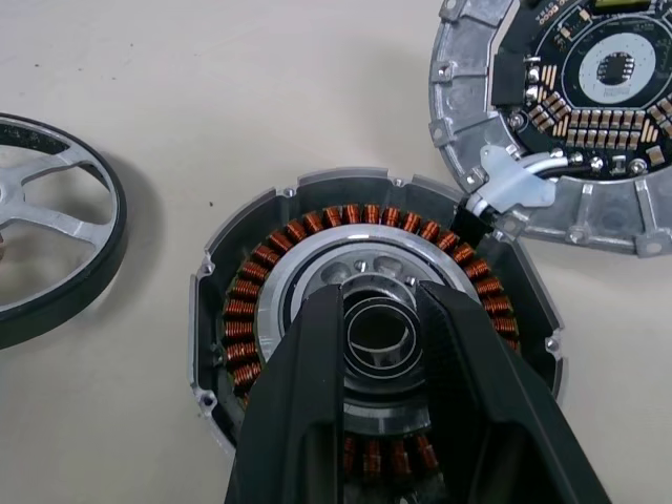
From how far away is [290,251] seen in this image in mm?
114

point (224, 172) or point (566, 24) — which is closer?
point (566, 24)

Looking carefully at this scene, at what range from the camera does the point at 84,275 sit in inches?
4.49

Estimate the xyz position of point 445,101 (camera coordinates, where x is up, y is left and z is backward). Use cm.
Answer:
(4.4, -3.3, -11.9)

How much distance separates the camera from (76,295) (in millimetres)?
113

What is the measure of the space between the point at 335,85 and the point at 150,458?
168 millimetres

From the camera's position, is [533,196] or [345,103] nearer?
[533,196]

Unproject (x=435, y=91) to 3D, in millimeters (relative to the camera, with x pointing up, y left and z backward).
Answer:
(46, -30, -119)

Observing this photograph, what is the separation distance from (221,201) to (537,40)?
111 millimetres

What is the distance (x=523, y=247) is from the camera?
0.375 ft

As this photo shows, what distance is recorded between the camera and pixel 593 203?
106mm

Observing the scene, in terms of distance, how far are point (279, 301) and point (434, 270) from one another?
43mm

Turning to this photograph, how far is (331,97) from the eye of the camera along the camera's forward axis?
191 millimetres

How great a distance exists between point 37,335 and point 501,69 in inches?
5.70

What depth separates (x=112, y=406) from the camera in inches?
4.35

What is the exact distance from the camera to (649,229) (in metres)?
0.100

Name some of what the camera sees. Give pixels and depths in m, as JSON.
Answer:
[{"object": "spoked rotor", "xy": [47, 242], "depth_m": 0.135}, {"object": "copper-wound round motor housing", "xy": [373, 327], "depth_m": 0.104}, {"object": "lid", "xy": [588, 126], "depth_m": 0.106}]

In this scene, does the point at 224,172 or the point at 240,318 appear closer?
the point at 240,318
